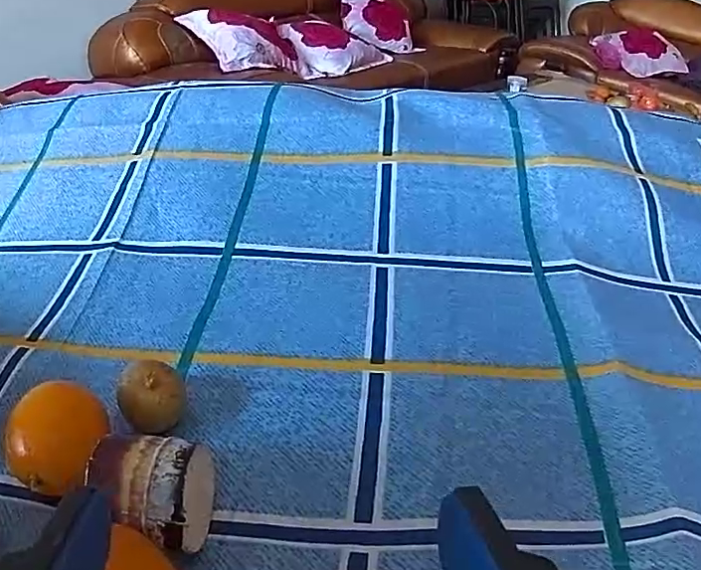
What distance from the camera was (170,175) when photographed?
349 mm

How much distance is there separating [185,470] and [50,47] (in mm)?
2584

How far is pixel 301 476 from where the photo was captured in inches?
7.55

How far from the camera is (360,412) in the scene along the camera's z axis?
21.7cm

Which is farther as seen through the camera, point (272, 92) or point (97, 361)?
point (272, 92)

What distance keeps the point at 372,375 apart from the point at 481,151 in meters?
0.179

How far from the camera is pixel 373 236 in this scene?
12.53 inches

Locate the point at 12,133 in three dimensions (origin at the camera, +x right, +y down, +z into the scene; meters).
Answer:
(-0.245, -0.117, 0.392)

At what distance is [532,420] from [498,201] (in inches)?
6.14

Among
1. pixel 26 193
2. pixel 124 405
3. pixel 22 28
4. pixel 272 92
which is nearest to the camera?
pixel 124 405

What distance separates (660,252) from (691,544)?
0.196 metres

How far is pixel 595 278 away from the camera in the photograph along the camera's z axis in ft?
0.953

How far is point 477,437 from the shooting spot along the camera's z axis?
205 mm

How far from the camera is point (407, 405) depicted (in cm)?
21.9

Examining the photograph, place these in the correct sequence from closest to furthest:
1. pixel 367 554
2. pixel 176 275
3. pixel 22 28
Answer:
1. pixel 367 554
2. pixel 176 275
3. pixel 22 28

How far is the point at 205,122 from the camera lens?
0.379m

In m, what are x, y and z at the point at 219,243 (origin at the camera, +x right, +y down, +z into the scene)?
(-0.067, -0.022, 0.308)

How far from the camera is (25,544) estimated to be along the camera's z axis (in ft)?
0.524

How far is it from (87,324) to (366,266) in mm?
136

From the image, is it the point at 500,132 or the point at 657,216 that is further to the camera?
the point at 500,132

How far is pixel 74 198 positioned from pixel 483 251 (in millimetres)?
241

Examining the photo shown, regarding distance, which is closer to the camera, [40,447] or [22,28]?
[40,447]

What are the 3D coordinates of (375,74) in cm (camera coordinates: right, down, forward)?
(12.0, -88.2, 245.8)
